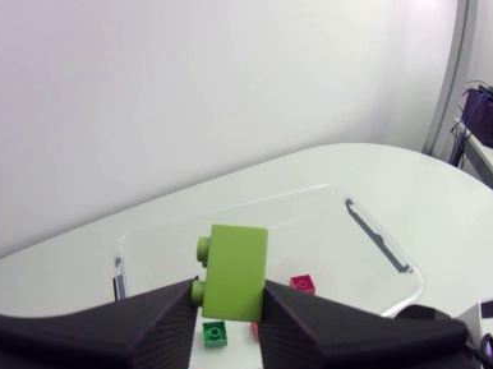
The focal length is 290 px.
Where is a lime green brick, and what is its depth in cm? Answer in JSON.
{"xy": [236, 270], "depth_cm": 9.3}
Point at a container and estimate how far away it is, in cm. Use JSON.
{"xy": [379, 243], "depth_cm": 29.7}
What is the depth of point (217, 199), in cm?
60.9
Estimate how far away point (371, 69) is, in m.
0.734
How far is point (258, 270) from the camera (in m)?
0.093
